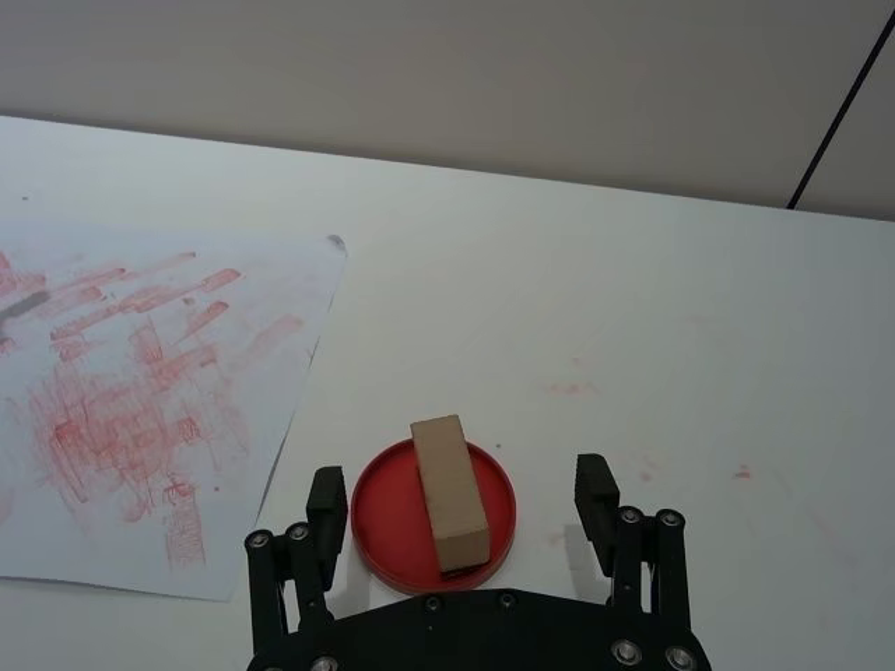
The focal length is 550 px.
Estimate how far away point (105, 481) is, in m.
0.223
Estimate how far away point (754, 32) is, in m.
0.313
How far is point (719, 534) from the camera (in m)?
0.221
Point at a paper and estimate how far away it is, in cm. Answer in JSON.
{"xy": [127, 393], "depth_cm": 25.3}
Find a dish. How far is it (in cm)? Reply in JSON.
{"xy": [375, 522], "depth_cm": 20.9}
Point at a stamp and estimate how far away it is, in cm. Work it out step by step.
Pixel: (448, 489)
Endpoints: (435, 418), (468, 568)
Span in the image = sqrt((468 - 435)^2 + (568 - 418)^2) = 154 px
Actual span ≈ 5.5 cm
Distance = focal length * actual span / span in the image = 550 * 5.5 / 154 = 19.6 cm
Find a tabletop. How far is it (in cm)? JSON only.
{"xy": [574, 390], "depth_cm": 26.8}
